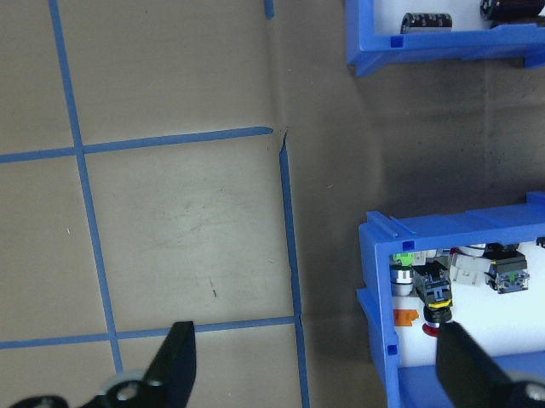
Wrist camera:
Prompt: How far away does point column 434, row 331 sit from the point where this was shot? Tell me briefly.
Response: It's about 17.2 inches away.

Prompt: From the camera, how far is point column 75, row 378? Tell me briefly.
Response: Around 20.7 inches.

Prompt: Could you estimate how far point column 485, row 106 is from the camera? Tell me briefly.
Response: Approximately 17.9 inches.

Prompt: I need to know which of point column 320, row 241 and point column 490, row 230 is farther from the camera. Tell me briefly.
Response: It's point column 320, row 241.

